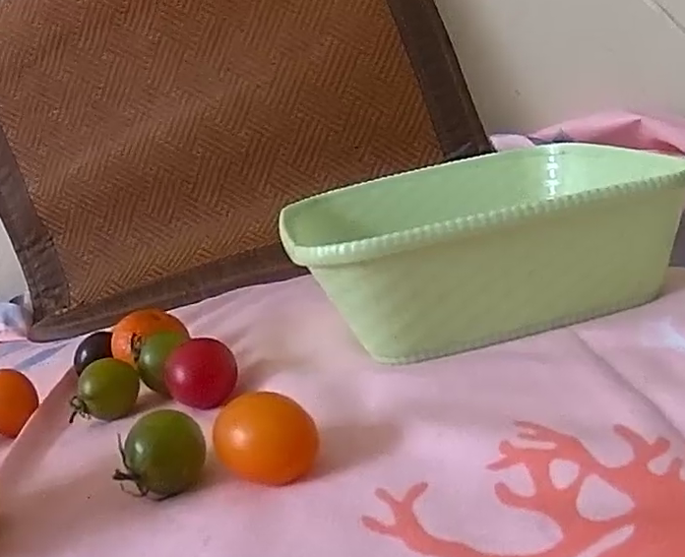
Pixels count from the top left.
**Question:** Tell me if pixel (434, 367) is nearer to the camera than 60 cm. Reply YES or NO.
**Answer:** YES

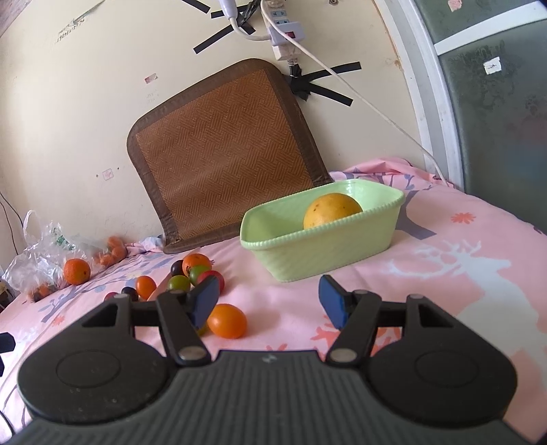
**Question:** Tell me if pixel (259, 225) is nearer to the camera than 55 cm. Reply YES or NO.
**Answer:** YES

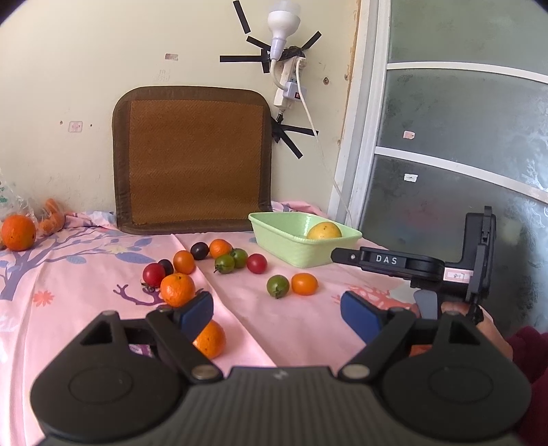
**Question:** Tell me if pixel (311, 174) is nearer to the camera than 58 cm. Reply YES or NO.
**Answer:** NO

